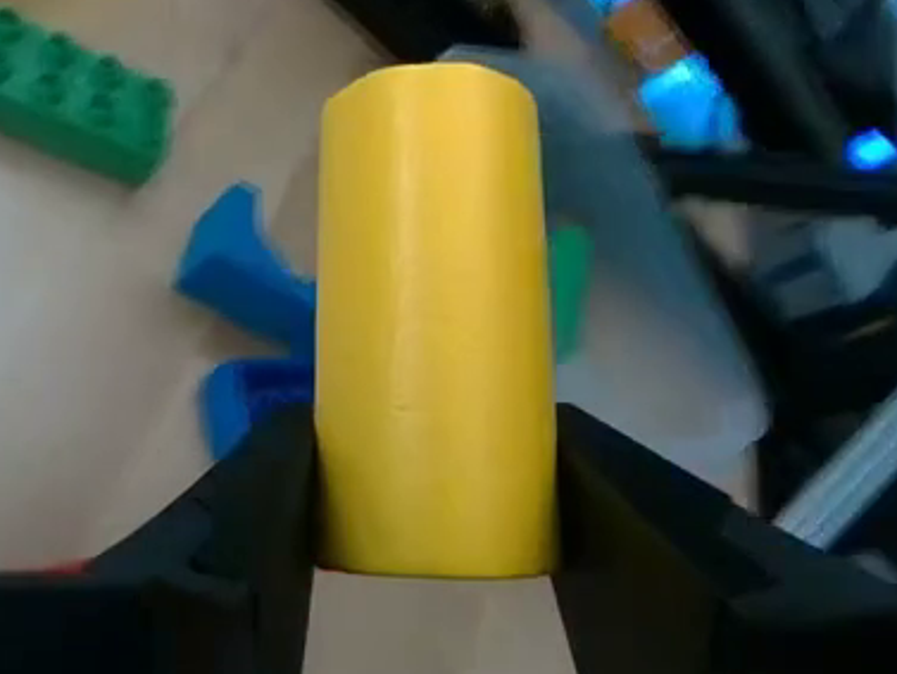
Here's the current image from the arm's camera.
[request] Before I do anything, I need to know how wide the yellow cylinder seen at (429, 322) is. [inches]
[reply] That'd be about 1.1in.
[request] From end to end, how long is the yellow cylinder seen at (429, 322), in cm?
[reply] Roughly 5.9cm at its longest.
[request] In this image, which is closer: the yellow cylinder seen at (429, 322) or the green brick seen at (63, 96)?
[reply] The closer one is the yellow cylinder.
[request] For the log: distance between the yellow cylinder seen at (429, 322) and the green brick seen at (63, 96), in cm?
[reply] Somewhere around 18.8cm.
